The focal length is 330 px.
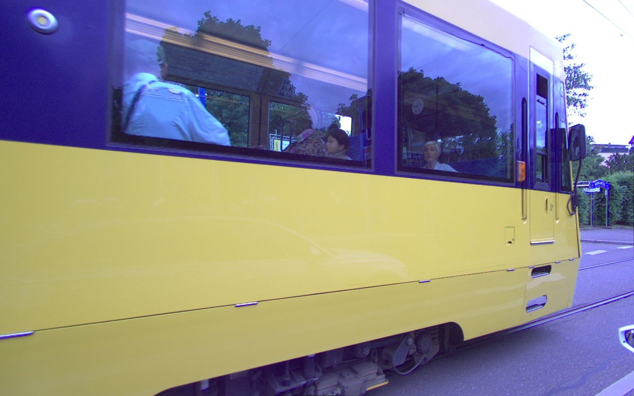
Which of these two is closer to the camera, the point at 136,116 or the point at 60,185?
the point at 60,185

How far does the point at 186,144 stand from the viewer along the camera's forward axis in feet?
5.40

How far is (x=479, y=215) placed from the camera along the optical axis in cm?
276

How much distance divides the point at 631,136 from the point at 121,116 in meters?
101

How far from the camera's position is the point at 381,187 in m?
2.21

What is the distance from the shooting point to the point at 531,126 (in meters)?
3.18

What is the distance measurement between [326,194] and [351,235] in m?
0.30

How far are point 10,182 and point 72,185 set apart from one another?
17 cm

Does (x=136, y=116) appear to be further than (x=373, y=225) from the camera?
No

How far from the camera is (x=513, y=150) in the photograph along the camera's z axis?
3.03 m

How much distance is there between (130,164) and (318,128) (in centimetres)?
138

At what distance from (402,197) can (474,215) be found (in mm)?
832

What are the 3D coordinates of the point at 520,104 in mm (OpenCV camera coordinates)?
(1918, -877, 3104)

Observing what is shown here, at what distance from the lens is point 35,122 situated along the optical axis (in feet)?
3.92

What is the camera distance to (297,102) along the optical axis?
2.50 metres

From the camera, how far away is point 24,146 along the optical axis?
1.11m

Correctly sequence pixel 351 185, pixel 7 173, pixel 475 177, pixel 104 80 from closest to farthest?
pixel 7 173 → pixel 104 80 → pixel 351 185 → pixel 475 177

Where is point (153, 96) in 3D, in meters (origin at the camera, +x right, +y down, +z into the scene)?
(-0.77, -0.46, 1.50)

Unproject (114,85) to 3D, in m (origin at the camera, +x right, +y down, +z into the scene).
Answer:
(-0.92, -0.50, 1.47)

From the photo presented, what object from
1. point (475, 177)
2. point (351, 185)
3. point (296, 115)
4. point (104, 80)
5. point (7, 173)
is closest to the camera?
point (7, 173)

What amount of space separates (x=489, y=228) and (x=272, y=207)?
2046 millimetres

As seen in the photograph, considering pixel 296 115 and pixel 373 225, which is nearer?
pixel 373 225

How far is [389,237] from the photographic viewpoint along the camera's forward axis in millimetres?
2242
